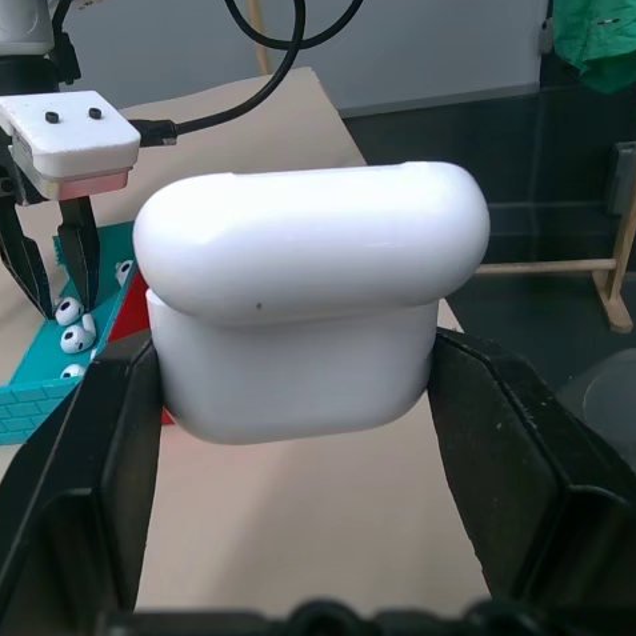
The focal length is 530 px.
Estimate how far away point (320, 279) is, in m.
0.07
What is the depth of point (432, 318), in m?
0.09
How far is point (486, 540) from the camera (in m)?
0.07
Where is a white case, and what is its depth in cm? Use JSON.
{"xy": [312, 308], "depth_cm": 7.4}
